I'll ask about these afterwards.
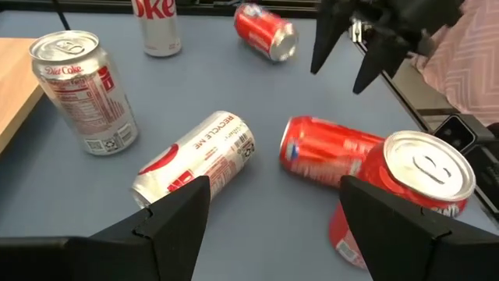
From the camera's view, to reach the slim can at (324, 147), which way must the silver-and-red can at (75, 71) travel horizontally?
right
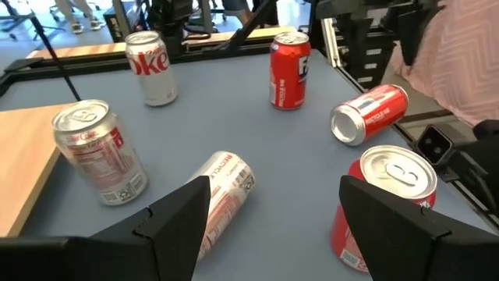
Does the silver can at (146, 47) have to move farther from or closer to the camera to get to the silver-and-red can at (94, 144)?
closer
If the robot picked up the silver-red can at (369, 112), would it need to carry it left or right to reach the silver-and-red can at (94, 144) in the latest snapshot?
left
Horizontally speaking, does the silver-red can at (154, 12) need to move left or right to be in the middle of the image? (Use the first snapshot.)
right
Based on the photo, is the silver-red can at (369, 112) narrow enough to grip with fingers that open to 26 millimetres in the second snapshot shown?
nope
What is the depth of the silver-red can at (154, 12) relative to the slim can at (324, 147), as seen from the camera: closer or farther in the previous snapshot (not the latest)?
farther
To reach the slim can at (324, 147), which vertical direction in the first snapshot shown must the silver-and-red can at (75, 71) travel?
down
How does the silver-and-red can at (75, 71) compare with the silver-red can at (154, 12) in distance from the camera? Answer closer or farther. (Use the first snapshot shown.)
closer
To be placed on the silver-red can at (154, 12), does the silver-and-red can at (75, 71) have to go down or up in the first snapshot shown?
up
